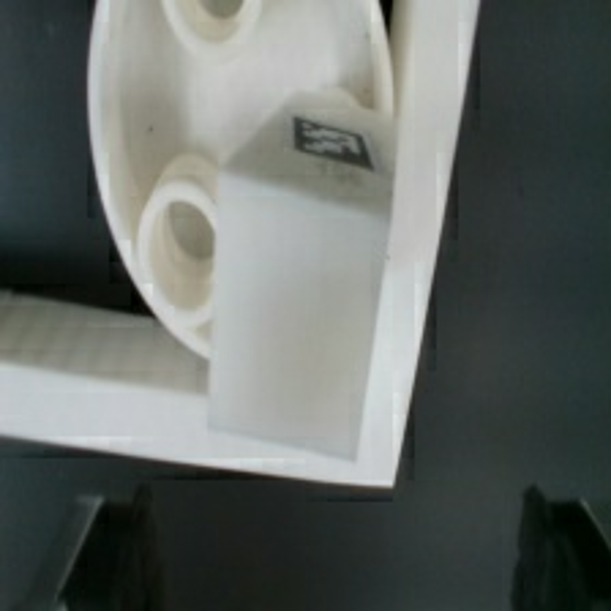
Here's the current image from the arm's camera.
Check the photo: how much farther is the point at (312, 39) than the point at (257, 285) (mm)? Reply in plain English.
From the viewpoint, the point at (312, 39) is farther than the point at (257, 285) by approximately 66 mm.
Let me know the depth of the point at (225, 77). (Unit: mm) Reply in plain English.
From the lens, the point at (225, 77) is about 157 mm away.
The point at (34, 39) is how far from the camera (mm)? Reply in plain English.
From the viewpoint of this photo, the point at (34, 39) is 160 mm away.
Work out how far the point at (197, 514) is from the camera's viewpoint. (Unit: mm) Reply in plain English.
The camera depth at the point at (197, 514) is 227 mm.
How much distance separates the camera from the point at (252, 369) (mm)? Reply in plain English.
Along the camera's viewing axis, the point at (252, 369) is 93 mm out.
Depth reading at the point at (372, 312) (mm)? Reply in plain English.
Along the camera's viewing axis, the point at (372, 312) is 91 mm out.
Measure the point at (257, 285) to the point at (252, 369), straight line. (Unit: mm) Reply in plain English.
As the crow flies, the point at (257, 285) to the point at (252, 369) is 12 mm.
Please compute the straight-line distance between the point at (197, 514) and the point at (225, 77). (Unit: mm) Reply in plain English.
The vector from the point at (197, 514) to the point at (225, 77) has a length of 132 mm.
